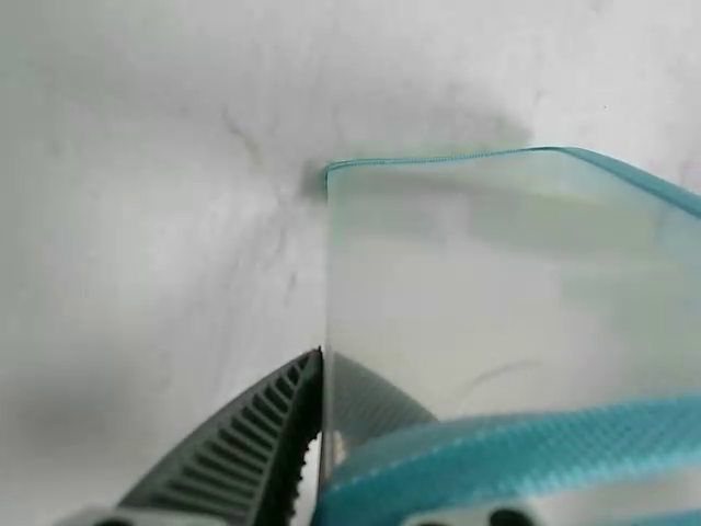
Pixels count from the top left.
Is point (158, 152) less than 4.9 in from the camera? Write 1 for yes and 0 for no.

0

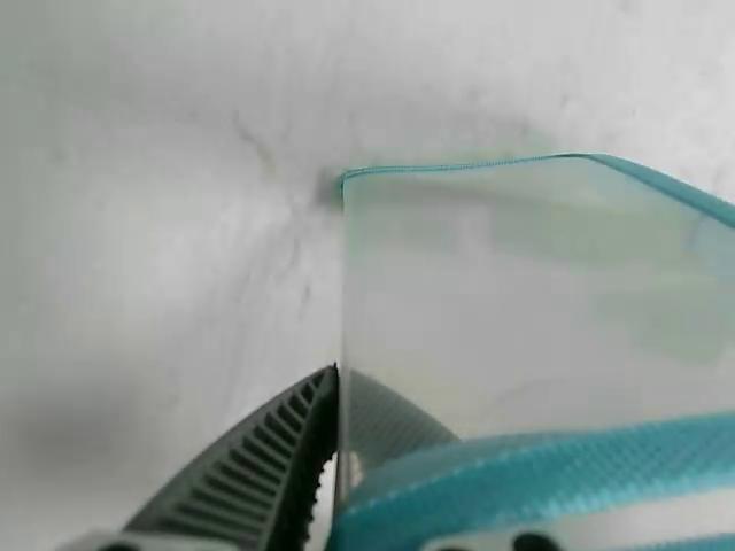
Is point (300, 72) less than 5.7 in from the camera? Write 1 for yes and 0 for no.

0

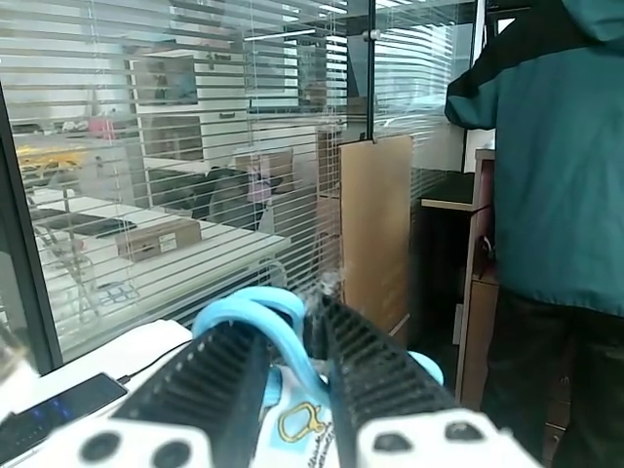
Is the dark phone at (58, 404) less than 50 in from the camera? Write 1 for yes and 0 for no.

1

